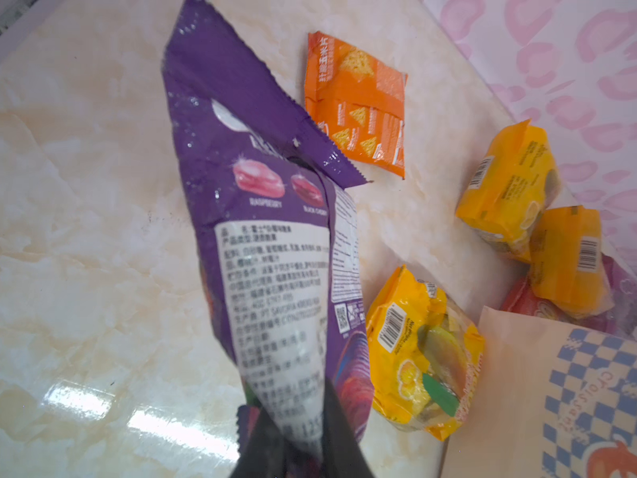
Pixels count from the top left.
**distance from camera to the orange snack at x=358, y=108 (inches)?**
11.9 in

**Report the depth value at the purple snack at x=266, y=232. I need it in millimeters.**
74 mm

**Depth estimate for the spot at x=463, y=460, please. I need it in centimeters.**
33.9 cm

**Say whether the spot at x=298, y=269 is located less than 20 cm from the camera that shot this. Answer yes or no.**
Yes

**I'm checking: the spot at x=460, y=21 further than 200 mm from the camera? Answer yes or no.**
Yes

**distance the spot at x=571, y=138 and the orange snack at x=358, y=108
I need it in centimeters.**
47.5 cm

